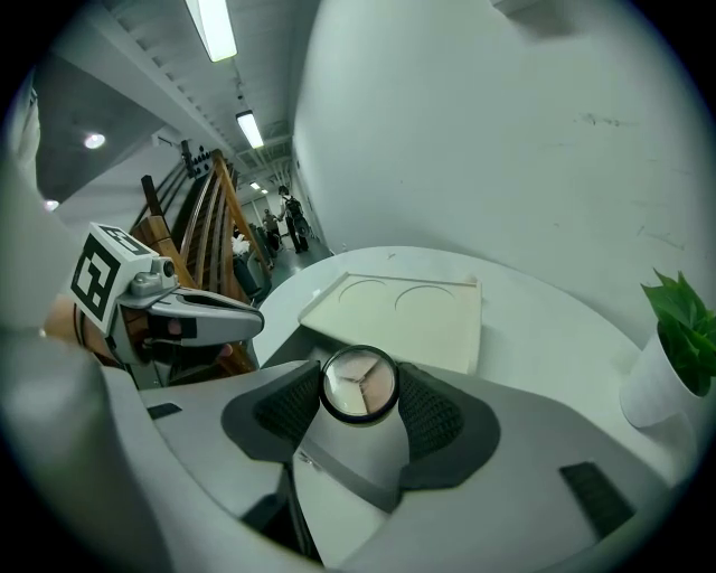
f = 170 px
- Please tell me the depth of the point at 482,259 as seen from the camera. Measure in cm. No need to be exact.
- 39cm.
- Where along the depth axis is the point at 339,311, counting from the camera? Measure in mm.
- 249mm.
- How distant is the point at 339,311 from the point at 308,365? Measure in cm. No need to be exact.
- 16cm.
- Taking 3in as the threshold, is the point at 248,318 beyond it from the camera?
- Yes.
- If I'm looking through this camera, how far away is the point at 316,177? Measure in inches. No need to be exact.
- 69in.
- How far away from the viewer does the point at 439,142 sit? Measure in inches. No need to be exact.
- 14in.
